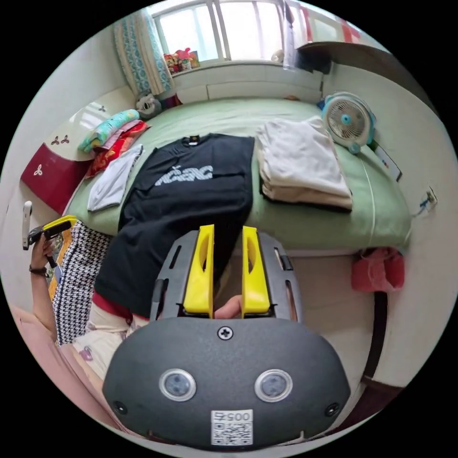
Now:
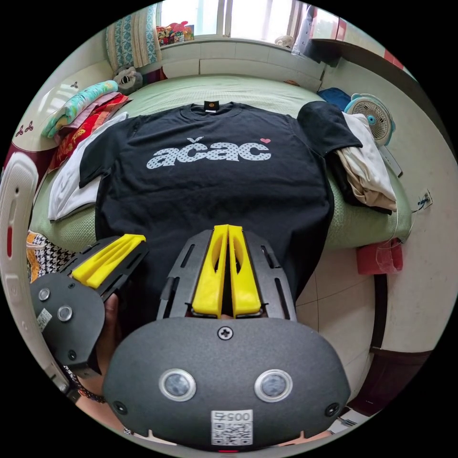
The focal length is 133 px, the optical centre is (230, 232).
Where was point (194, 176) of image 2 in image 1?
[167, 191]
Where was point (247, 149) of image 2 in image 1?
[202, 171]
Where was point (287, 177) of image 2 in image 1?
[218, 188]
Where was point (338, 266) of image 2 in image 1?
[326, 278]
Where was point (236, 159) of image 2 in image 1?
[192, 179]
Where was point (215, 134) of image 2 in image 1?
[188, 163]
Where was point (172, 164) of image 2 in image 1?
[160, 184]
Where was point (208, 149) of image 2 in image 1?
[180, 173]
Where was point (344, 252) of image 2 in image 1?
[334, 263]
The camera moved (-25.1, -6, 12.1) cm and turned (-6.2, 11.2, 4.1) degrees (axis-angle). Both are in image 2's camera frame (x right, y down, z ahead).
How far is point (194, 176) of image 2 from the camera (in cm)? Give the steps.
Match in image 1: (167, 191)
Lens distortion: too large to triangulate
Estimated depth ≈ 25.7 cm
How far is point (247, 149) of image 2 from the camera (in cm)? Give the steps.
Match in image 1: (202, 171)
Lens distortion: too large to triangulate
Estimated depth ≈ 29.1 cm
